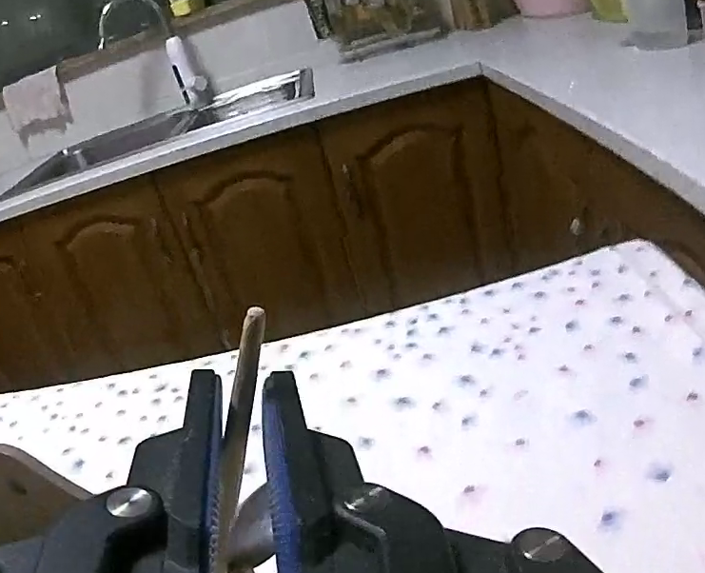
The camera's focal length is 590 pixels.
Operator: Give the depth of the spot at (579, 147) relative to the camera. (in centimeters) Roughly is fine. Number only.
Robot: 74
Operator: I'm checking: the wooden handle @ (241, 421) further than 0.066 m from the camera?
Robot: yes
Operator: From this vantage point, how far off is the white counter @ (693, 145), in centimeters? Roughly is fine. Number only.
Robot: 51
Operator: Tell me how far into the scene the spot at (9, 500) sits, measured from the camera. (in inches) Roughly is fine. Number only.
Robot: 7
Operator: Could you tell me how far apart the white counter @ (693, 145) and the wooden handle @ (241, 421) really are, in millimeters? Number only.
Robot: 573
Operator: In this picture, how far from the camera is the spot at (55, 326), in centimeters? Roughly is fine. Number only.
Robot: 131
